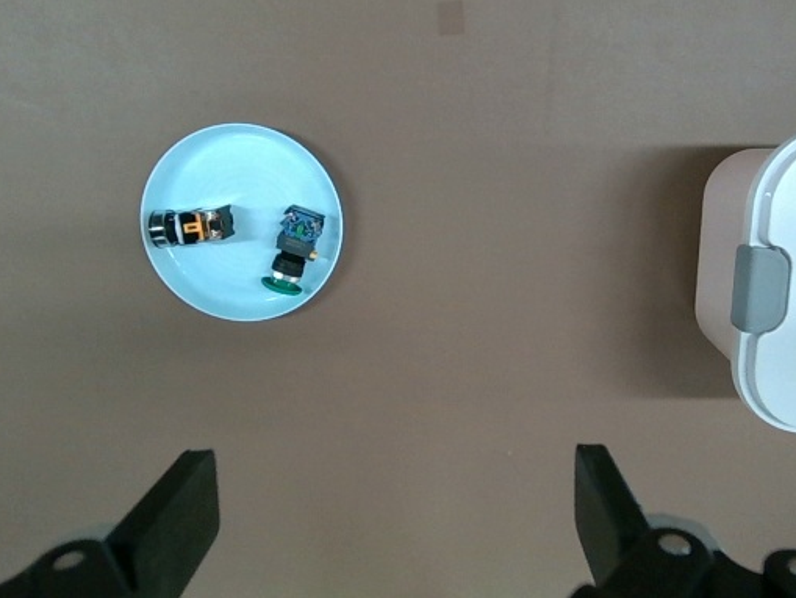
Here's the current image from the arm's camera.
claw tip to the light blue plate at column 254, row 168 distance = 18 inches
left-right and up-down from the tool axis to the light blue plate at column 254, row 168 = left by 6 inches, up by 3 inches
